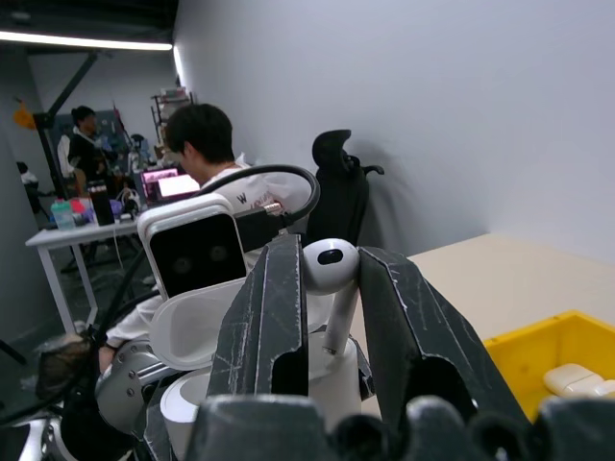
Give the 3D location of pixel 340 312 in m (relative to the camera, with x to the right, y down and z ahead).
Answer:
(0.012, 0.025, 0.112)

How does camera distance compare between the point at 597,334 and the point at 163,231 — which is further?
the point at 597,334

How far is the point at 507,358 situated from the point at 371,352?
0.368 m

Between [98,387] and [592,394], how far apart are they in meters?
0.455

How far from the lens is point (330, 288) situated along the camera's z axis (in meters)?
0.097

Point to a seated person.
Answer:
(206, 143)

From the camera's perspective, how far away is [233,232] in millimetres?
182

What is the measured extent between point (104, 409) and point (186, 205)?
17.0 centimetres

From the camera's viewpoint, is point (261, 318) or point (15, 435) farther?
point (15, 435)

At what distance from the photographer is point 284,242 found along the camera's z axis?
0.092m

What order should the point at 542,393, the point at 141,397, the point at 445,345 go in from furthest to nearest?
the point at 542,393
the point at 141,397
the point at 445,345

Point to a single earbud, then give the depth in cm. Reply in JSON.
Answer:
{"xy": [330, 269], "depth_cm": 9.5}

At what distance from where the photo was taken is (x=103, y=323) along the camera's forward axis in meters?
0.254

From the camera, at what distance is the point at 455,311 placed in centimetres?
6.8

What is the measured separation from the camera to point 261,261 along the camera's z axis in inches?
3.22

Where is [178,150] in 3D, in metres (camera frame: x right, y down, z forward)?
(-0.385, -0.247, 1.187)

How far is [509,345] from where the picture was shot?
1.245 ft

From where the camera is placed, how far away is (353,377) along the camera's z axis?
13.5 centimetres
